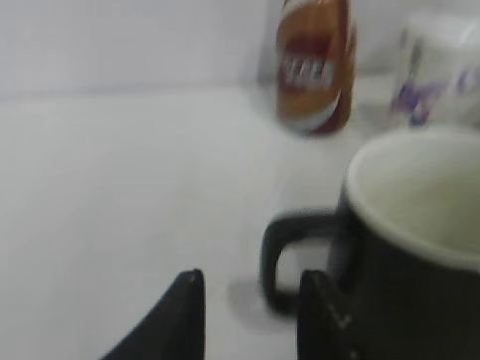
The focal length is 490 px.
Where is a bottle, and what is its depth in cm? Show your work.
Location: (316, 28)
Endpoints: (277, 44), (355, 44)
Apparent size = 355 - 277 = 78 px
Real size ≈ 5.2 cm
Depth = focal length · real size / apparent size = 490 · 5.2 / 78 = 32.7 cm
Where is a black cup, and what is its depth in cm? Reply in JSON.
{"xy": [440, 229], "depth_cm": 21.9}
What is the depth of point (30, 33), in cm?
39.9
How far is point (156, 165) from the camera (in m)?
0.339
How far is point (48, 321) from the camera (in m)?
0.233
